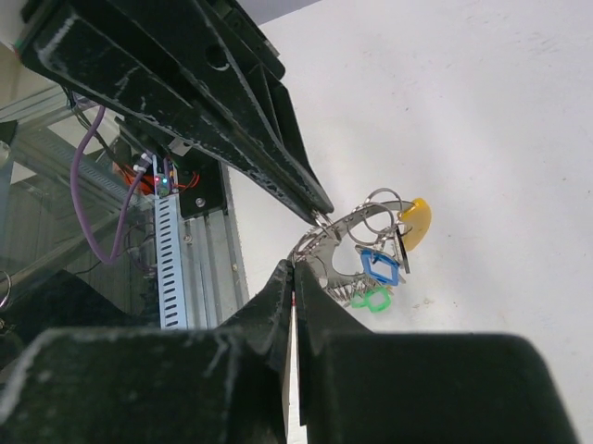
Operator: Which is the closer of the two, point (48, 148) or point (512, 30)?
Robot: Point (512, 30)
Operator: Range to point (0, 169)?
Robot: 27 inches
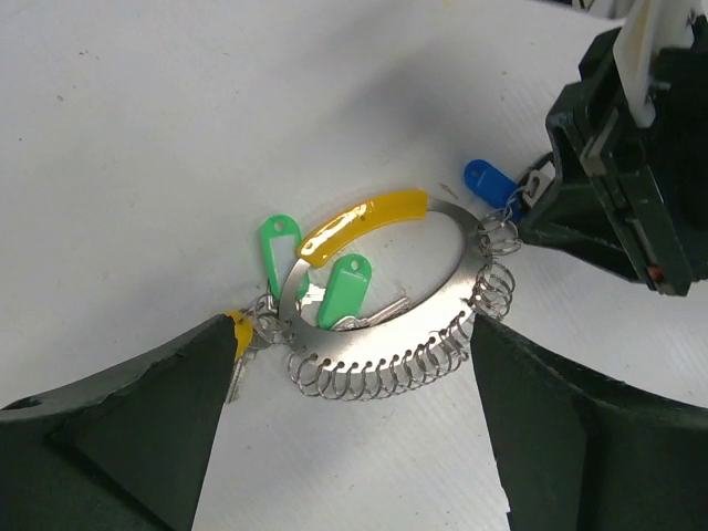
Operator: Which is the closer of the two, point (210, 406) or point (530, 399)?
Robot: Point (530, 399)
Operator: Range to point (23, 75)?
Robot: 9 inches
